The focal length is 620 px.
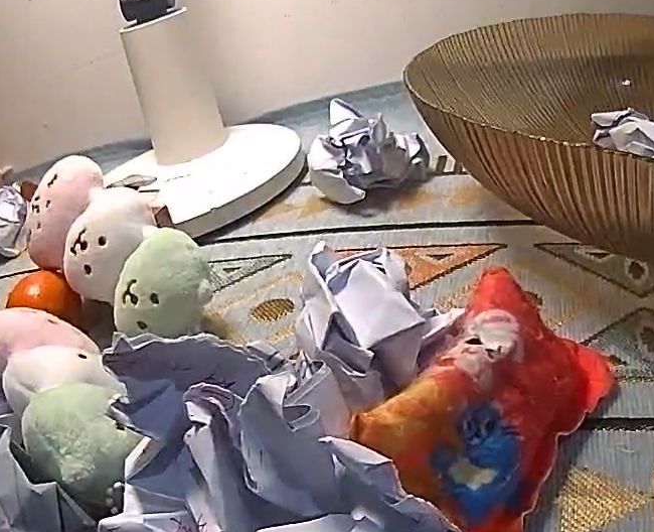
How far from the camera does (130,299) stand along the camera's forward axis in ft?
0.781

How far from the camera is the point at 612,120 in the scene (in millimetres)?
256

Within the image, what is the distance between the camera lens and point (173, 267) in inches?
9.25

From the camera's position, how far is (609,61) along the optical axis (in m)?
0.363

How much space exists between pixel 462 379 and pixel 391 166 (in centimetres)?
18.9

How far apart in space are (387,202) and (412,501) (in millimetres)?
224

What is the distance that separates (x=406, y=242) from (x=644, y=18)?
0.782 ft

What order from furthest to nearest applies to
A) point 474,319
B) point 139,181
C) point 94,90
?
point 94,90
point 139,181
point 474,319

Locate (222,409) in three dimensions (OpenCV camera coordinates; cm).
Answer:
(-2.4, 3.1, 13.5)

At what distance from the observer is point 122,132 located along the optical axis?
50.2 cm

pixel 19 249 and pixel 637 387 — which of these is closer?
pixel 637 387

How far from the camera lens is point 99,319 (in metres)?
0.288

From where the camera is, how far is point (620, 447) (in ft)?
0.534

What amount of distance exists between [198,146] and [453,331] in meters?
0.284

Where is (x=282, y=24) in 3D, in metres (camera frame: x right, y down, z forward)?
(-0.035, -0.176, 0.426)

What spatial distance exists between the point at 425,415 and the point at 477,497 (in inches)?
0.98

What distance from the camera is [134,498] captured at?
13.9cm

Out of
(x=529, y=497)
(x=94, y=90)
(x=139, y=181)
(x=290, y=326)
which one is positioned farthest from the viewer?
(x=94, y=90)

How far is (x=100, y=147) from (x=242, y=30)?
0.167m

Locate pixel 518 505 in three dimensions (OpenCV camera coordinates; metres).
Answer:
(0.049, 0.060, 0.144)

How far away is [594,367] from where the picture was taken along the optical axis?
186mm

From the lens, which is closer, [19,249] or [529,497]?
[529,497]

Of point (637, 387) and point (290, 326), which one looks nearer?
point (637, 387)
